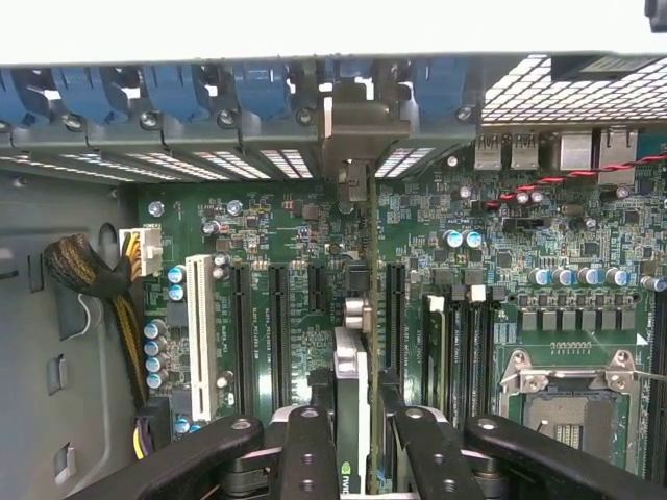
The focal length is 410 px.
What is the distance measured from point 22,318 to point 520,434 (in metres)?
0.166

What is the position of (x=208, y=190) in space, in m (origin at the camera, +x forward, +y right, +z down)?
(0.215, -0.065, -0.034)

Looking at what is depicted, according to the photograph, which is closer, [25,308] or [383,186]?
[25,308]

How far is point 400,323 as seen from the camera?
0.213m

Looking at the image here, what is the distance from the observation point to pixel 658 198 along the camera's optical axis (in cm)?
21.2

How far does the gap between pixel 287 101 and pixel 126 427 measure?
198mm

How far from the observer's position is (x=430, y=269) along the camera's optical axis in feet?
0.711

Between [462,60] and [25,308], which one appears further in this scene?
[25,308]

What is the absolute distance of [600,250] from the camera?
21.5 centimetres

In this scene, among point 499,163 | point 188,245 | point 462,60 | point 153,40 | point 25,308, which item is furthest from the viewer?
point 188,245

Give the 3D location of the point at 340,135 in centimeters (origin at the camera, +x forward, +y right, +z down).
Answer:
(10.7, 0.2, -3.1)

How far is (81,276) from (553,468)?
159mm

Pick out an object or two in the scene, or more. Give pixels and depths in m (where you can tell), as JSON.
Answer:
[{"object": "blue retainer clips", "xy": [262, 95], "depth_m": 0.094}, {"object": "gpu", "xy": [360, 365]}]

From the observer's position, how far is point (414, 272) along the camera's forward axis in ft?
0.709

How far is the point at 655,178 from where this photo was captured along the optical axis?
21.2 centimetres

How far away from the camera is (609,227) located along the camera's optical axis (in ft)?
0.701

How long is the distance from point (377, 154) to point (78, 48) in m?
0.087

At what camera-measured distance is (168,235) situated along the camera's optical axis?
217 millimetres
